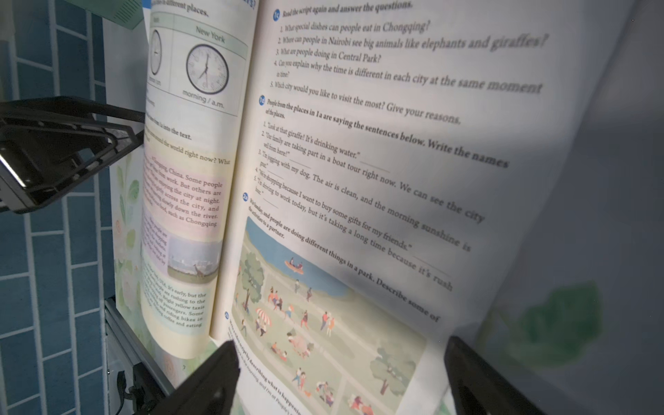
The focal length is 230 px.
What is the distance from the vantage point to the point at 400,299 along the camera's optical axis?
10.9 centimetres

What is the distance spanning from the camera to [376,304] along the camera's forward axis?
115 mm

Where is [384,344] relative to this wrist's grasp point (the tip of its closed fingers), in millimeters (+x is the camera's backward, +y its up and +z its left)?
(-18, -9, -24)

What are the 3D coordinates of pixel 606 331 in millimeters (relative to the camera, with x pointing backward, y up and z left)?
(-73, -35, -86)

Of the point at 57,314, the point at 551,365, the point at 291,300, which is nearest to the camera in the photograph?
the point at 551,365

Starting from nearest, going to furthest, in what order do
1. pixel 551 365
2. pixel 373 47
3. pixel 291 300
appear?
pixel 551 365, pixel 373 47, pixel 291 300

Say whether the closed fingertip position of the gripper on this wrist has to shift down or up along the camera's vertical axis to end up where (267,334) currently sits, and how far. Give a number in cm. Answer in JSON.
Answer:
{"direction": "down", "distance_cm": 2.6}

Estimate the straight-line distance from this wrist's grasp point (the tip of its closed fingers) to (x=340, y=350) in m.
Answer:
0.038

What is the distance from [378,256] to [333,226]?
0.028m

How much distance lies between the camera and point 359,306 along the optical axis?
4.70 inches

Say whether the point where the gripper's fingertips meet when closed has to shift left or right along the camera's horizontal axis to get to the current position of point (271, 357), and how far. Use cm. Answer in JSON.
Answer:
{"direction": "left", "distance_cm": 4.3}

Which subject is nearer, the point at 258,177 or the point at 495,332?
the point at 495,332

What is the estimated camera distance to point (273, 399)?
0.161 m

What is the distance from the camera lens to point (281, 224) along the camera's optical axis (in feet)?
0.474

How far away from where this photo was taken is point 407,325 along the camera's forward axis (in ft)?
0.353

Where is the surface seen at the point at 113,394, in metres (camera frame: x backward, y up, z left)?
(-0.479, -0.349, 0.454)

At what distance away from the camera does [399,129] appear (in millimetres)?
102

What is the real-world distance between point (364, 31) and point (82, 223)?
1.843 ft

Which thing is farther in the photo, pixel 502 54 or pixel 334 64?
pixel 334 64

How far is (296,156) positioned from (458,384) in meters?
0.121

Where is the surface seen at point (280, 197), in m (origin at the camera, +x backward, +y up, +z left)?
(-0.144, 0.009, 0.033)

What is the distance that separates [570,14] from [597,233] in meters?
0.065

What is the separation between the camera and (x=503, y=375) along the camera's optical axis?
0.293 ft

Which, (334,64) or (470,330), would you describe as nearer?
(470,330)

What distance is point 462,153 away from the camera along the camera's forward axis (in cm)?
9.0

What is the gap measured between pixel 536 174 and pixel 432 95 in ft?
0.149

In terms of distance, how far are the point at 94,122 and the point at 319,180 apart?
17.9 centimetres
